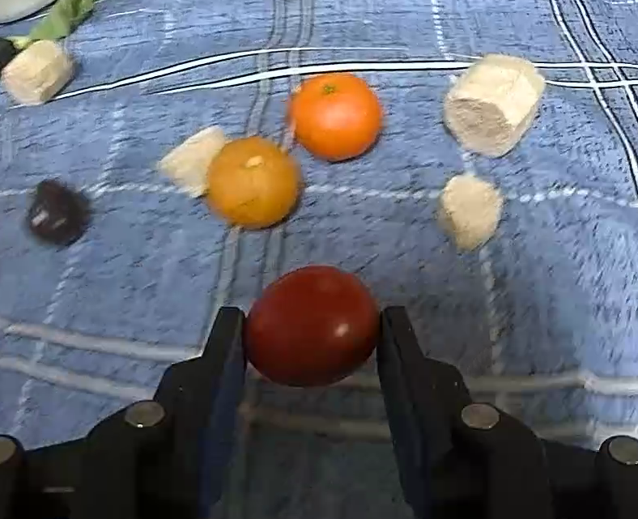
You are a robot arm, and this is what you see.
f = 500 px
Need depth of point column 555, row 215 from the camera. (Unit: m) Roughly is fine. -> Maybe 0.16 m.
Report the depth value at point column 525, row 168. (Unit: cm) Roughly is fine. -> 17 cm.
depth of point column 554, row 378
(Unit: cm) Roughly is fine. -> Roughly 13 cm from the viewpoint.
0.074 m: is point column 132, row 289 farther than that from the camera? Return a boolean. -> true
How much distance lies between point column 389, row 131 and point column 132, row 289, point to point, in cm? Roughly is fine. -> The distance is about 12 cm.
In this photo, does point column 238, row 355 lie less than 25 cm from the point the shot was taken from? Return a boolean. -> true
